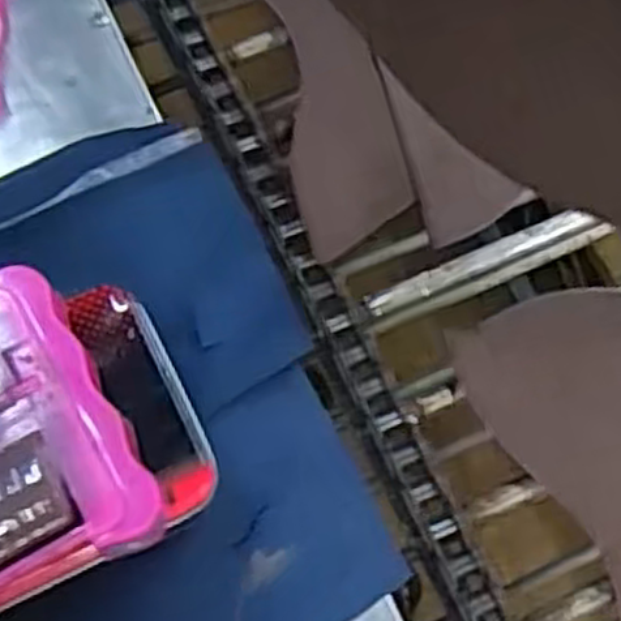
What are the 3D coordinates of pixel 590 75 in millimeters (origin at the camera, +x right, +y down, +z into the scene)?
(62, -52, 224)

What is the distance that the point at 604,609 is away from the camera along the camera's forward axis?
19.28 inches

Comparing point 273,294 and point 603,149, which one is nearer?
point 603,149

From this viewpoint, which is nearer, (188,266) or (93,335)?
(93,335)

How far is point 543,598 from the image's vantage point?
0.490m

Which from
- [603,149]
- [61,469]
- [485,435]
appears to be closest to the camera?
[603,149]

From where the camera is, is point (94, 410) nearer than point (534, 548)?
Yes

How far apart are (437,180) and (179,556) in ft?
0.772

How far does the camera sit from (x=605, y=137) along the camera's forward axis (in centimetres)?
22.8

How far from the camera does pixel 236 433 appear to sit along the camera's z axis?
1.546ft

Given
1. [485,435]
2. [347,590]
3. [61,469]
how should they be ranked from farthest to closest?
[485,435], [347,590], [61,469]

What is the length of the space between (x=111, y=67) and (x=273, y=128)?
0.314 ft

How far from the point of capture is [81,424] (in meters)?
0.347

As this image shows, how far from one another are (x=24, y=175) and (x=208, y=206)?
98 mm

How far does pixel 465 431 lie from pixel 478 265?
0.091m

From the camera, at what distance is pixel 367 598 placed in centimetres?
46.3

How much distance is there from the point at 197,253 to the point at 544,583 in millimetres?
229

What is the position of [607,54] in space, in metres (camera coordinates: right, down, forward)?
(0.065, -0.056, 0.221)

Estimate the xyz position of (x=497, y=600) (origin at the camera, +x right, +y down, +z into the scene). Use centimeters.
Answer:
(8.8, 13.7, 48.8)

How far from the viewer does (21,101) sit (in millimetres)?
535

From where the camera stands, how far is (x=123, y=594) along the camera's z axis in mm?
450

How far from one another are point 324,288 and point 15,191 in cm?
16.8

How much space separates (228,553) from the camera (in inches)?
18.10
